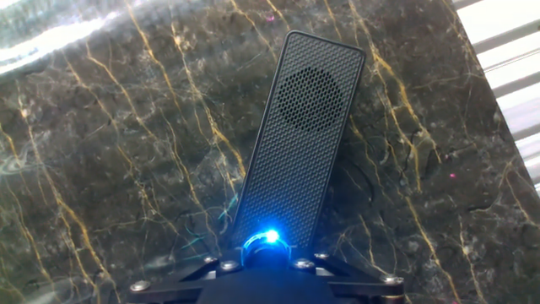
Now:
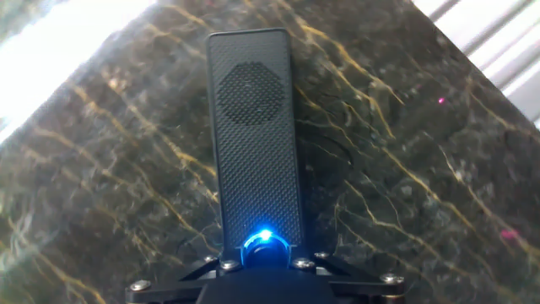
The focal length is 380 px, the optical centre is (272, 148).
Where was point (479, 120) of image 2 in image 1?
[504, 205]
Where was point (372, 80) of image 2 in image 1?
[420, 130]
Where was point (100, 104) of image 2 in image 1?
[157, 55]
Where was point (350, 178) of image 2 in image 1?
[365, 214]
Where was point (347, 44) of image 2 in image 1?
[409, 86]
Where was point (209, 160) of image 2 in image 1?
[239, 145]
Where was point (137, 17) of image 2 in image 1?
out of view
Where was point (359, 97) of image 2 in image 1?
[402, 141]
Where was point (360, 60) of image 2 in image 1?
[416, 106]
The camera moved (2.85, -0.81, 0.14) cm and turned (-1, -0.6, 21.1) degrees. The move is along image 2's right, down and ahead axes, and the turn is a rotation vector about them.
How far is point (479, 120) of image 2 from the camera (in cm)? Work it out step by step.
Same point in image 1: (504, 205)
Lens distortion: small
Corrected for the turn = (504, 205) rotated by (1, 0.6, -21.1) degrees = (513, 110)
Shift in x = 513 - 479 = 34 px
Pixels from centre = 513 - 272 = 241 px
Depth = (focal length * move right - pixels from centre * move ahead) / shift = (380 * 2.85 - 241 * 0.14) / 34 = (1083 - 33.74) / 34 = 1049.26 / 34 = 30.9 cm
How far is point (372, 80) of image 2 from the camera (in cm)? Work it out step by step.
Same point in image 1: (420, 130)
Lens distortion: small
Corrected for the turn = (420, 130) rotated by (1, 0.6, -21.1) degrees = (407, 70)
Shift in x = 407 - 372 = 35 px
Pixels from centre = 407 - 272 = 135 px
Depth = (focal length * move right - pixels from centre * move ahead) / shift = (380 * 2.85 - 135 * 0.14) / 35 = (1083 - 18.9) / 35 = 1064.1 / 35 = 30.4 cm
